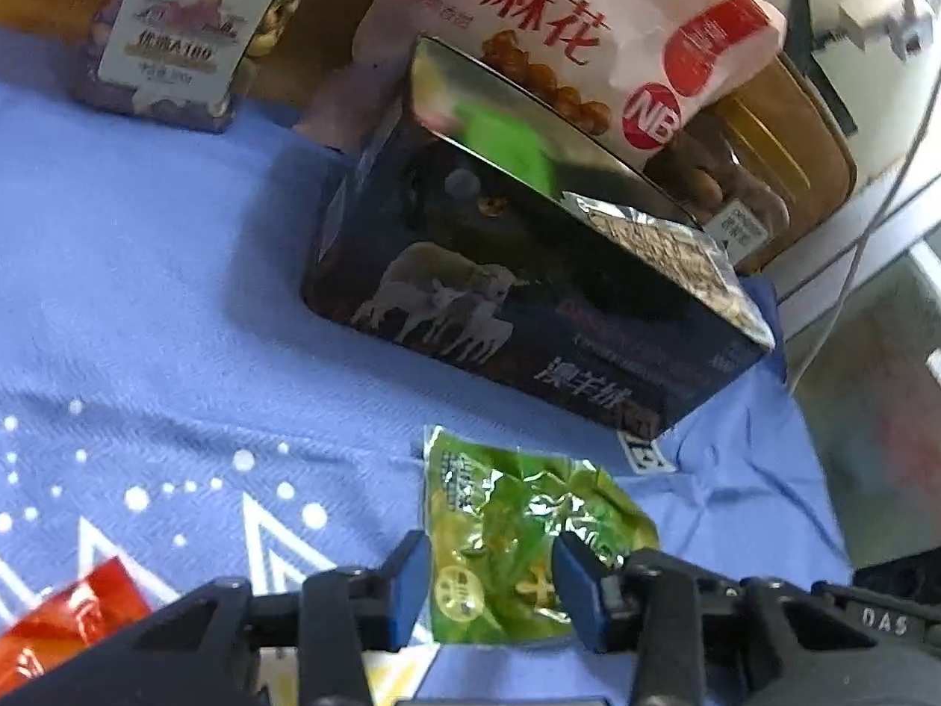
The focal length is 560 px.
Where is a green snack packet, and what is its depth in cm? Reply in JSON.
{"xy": [497, 507], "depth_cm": 18.2}
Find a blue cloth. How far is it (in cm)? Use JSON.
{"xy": [112, 365], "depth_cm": 12.6}
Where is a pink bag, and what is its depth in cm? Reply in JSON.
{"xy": [593, 4], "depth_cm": 22.7}
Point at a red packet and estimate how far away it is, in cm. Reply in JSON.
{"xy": [99, 605], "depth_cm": 9.5}
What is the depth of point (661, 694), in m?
0.06
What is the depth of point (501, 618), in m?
0.17
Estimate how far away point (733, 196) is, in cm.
33.7
